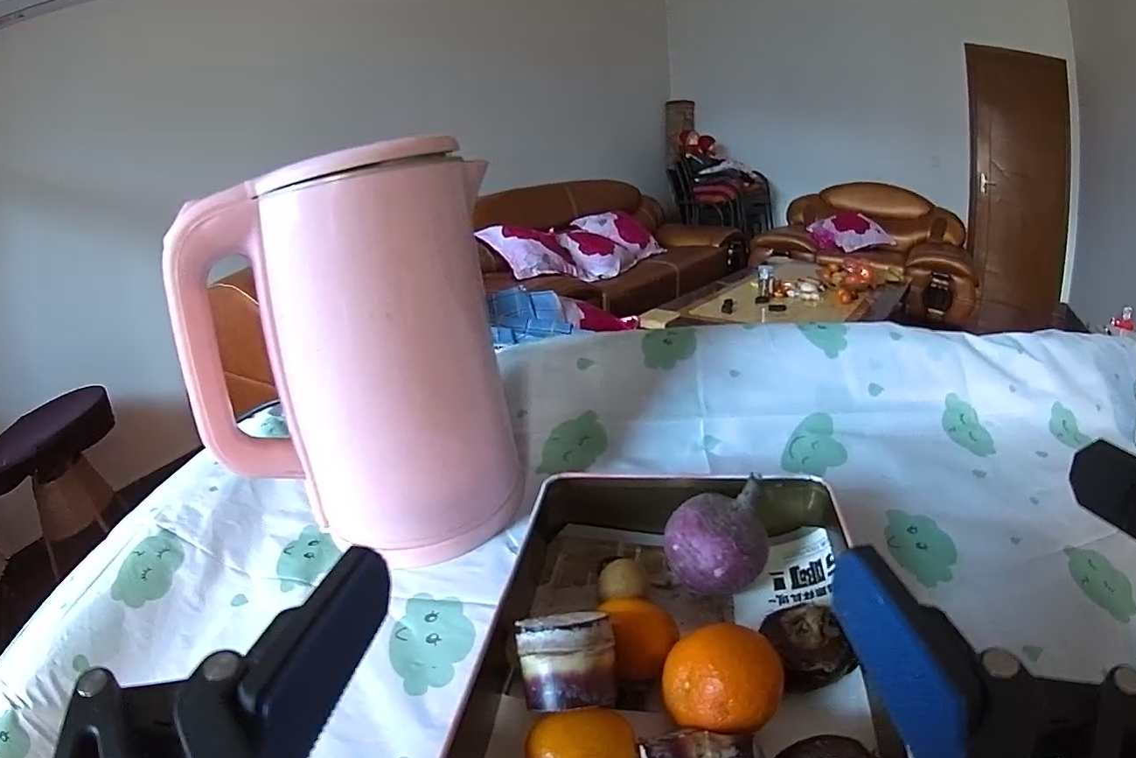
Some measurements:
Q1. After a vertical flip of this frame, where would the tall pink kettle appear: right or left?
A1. Left

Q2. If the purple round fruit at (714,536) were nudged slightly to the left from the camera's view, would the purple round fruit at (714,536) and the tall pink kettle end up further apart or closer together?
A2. Closer together

